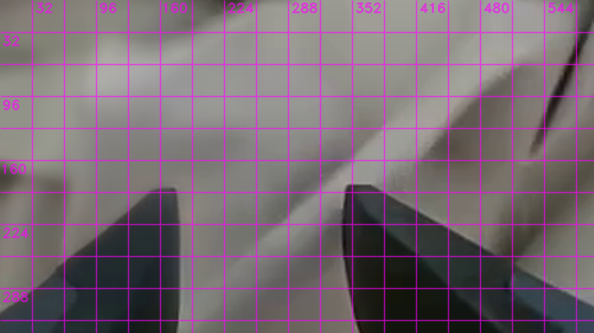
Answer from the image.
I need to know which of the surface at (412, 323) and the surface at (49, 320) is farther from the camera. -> The surface at (412, 323)
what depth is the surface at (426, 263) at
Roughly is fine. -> 3 in
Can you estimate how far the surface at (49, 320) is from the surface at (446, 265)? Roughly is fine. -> 2 in
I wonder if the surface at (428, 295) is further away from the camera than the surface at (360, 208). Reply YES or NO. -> NO
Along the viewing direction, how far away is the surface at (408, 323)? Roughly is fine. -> 3 in
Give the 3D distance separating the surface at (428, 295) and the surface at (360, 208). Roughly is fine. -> 1 in
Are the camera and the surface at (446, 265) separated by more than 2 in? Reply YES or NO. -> YES
